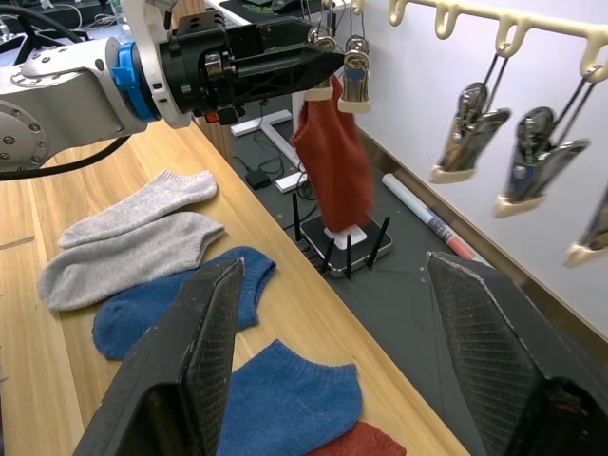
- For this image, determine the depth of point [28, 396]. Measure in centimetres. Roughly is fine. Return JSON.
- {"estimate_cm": 31}
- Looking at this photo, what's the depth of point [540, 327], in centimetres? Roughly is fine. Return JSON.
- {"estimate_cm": 7}
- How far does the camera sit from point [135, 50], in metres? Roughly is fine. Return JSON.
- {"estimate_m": 0.23}
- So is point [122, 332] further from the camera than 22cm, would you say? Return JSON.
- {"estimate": true}
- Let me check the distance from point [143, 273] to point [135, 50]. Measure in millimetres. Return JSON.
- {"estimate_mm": 230}
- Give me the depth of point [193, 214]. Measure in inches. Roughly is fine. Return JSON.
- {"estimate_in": 17}
